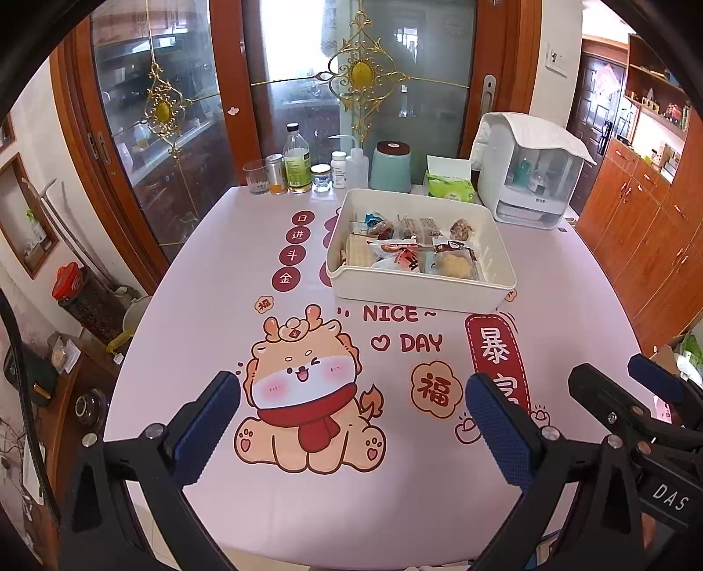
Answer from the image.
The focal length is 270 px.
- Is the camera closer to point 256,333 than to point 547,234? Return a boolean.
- True
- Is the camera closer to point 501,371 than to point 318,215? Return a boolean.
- True
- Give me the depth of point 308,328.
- That's 42.9 cm.
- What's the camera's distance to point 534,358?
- Roughly 37.8 cm from the viewpoint.
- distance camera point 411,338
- Point 411,338 sits about 41.5 cm away.
